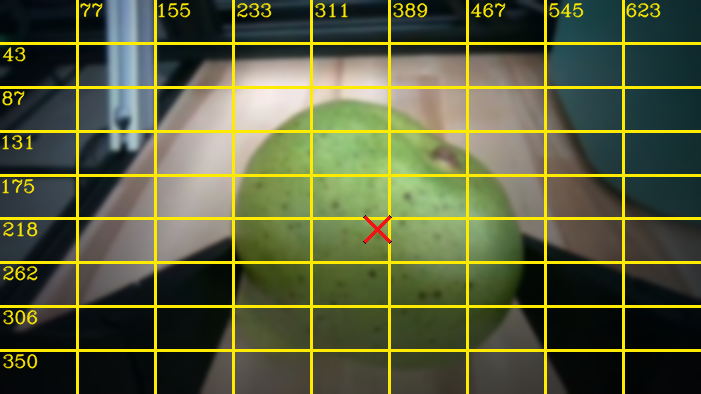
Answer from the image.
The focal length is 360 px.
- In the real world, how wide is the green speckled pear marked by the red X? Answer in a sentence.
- The width across the green speckled pear marked by the red X works out to 7.5 cm.
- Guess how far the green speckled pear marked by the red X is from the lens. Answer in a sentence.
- Measured from the camera, the green speckled pear marked by the red X is 7.9 cm away.
